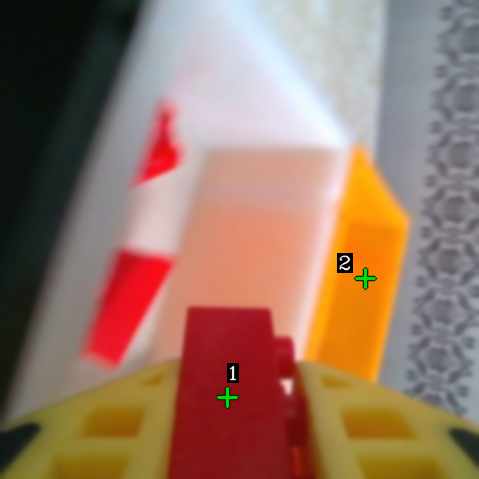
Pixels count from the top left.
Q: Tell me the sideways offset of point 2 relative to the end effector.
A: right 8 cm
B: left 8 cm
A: A
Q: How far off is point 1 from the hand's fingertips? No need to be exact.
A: 2 cm
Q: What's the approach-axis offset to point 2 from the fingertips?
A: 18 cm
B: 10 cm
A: A
